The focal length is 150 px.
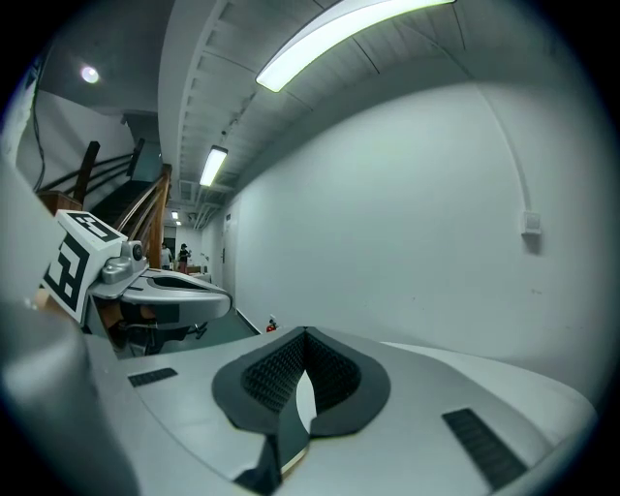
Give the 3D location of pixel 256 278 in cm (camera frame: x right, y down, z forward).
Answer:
(-63.5, 28.2, 178.0)

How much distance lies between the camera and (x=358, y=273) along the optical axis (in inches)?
32.22

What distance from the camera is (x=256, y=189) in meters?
1.897

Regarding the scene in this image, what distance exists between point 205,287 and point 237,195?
9.590ft

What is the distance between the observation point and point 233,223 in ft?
8.370

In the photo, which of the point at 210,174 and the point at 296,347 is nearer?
the point at 296,347

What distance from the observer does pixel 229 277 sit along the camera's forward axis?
2724 millimetres

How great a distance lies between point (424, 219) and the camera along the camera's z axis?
0.567m

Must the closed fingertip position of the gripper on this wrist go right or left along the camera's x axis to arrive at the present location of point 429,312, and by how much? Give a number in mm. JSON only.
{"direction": "right", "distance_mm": 575}

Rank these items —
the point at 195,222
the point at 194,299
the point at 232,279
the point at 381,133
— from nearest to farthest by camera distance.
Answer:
the point at 194,299 → the point at 381,133 → the point at 232,279 → the point at 195,222

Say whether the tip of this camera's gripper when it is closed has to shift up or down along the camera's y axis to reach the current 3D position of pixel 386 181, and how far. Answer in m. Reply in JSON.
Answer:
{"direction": "up", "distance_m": 0.463}

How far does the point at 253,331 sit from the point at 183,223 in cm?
457.3

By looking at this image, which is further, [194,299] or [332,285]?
[332,285]

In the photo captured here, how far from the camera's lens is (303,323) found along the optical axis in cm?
113.3

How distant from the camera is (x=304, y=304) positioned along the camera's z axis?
44.75 inches

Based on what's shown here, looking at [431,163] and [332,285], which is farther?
[332,285]

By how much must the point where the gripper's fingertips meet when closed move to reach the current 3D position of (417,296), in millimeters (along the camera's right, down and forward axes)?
(531, 140, 479)

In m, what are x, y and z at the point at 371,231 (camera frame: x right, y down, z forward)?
(0.359, -0.139, 0.766)

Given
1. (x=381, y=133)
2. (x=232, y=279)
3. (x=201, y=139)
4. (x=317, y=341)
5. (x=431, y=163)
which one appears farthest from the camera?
(x=232, y=279)

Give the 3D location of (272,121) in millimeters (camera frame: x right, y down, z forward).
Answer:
(-396, -1574, 1332)

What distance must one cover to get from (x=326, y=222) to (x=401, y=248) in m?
0.515

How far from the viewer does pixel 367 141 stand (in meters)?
0.757

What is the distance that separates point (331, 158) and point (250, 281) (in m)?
1.732

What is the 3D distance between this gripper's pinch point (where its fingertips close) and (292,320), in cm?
125.8

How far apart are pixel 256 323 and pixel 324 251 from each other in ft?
4.728

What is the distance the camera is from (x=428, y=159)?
1.715ft

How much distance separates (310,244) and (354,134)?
2.853ft
